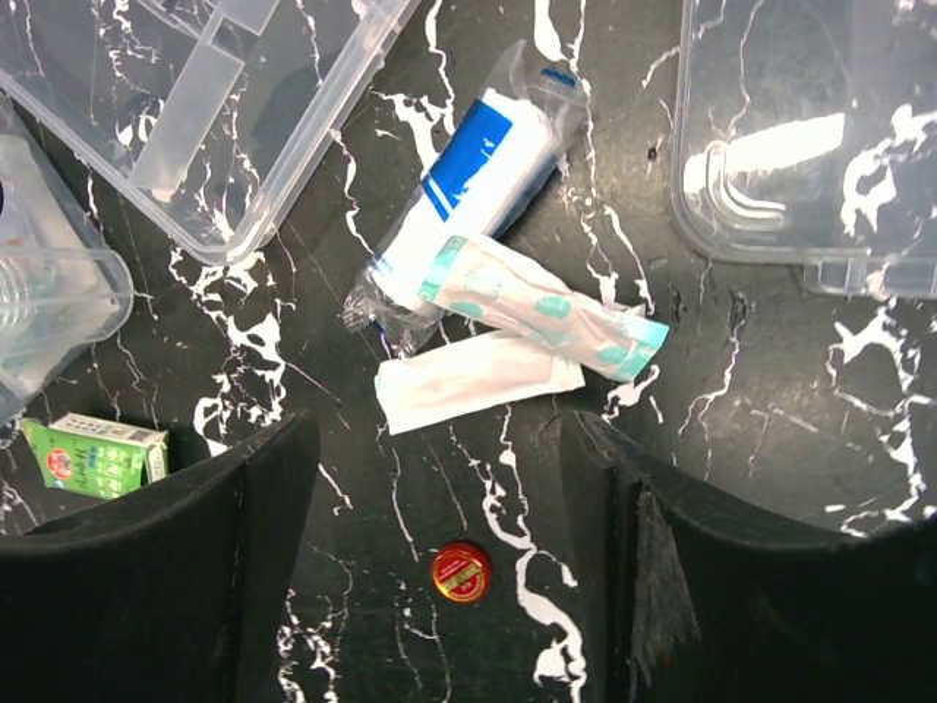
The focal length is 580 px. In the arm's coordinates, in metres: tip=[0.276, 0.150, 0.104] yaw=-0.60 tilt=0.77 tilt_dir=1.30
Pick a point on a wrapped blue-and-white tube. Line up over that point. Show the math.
Wrapped blue-and-white tube: pixel (478, 183)
Spot straight below the gripper: (505, 368)
Offset right in the image: about -0.005 m
Offset up in the image: about 0.068 m
Image right, in the arm's axes = (cos(yaw), sin(yaw)) = (cos(-0.60), sin(-0.60)) = (0.825, -0.565)
Image up, in the arm's axes = (-sin(yaw), cos(yaw)) = (0.565, 0.825)
Move = offset right * image right + offset up * image up = -0.005 * (0.825, -0.565) + 0.068 * (0.565, 0.825) = (0.034, 0.059) m
New position = tip + move = (0.276, 0.150) + (0.034, 0.059) = (0.310, 0.209) m
Length of the move = sqrt(0.034^2 + 0.059^2) = 0.068 m
Lined up before moving (within 0.02 m)? 0.068 >= 0.02, so no
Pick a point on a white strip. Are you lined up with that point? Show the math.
White strip: pixel (478, 378)
Spot straight below the gripper: (505, 368)
Offset right in the image: about -0.012 m
Offset up in the image: about -0.004 m
Image right, in the arm's axes = (cos(yaw), sin(yaw)) = (cos(-0.60), sin(-0.60)) = (0.825, -0.565)
Image up, in the arm's axes = (-sin(yaw), cos(yaw)) = (0.565, 0.825)
Move = offset right * image right + offset up * image up = -0.012 * (0.825, -0.565) + (-0.004) * (0.565, 0.825) = (-0.012, 0.003) m
New position = tip + move = (0.276, 0.150) + (-0.012, 0.003) = (0.264, 0.153) m
Length of the move = sqrt((-0.012)^2 + 0.003^2) = 0.012 m
Lined up (within 0.02 m)? 0.012 < 0.02, so yes
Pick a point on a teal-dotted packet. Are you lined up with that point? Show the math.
Teal-dotted packet: pixel (549, 308)
Spot straight below the gripper: (505, 368)
Offset right in the image: about 0.020 m
Offset up in the image: about 0.026 m
Image right, in the arm's axes = (cos(yaw), sin(yaw)) = (cos(-0.60), sin(-0.60)) = (0.825, -0.565)
Image up, in the arm's axes = (-sin(yaw), cos(yaw)) = (0.565, 0.825)
Move = offset right * image right + offset up * image up = 0.020 * (0.825, -0.565) + 0.026 * (0.565, 0.825) = (0.031, 0.010) m
New position = tip + move = (0.276, 0.150) + (0.031, 0.010) = (0.307, 0.160) m
Length of the move = sqrt(0.031^2 + 0.010^2) = 0.033 m
Lined up (within 0.02 m)? 0.033 >= 0.02, so no
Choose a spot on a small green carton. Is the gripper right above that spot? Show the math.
Small green carton: pixel (92, 451)
Spot straight below the gripper: (505, 368)
Offset right in the image: about -0.195 m
Offset up in the image: about -0.046 m
Image right, in the arm's axes = (cos(yaw), sin(yaw)) = (cos(-0.60), sin(-0.60)) = (0.825, -0.565)
Image up, in the arm's axes = (-sin(yaw), cos(yaw)) = (0.565, 0.825)
Move = offset right * image right + offset up * image up = -0.195 * (0.825, -0.565) + (-0.046) * (0.565, 0.825) = (-0.187, 0.072) m
New position = tip + move = (0.276, 0.150) + (-0.187, 0.072) = (0.089, 0.222) m
Length of the move = sqrt((-0.187)^2 + 0.072^2) = 0.200 m
Lined up (within 0.02 m)? 0.200 >= 0.02, so no
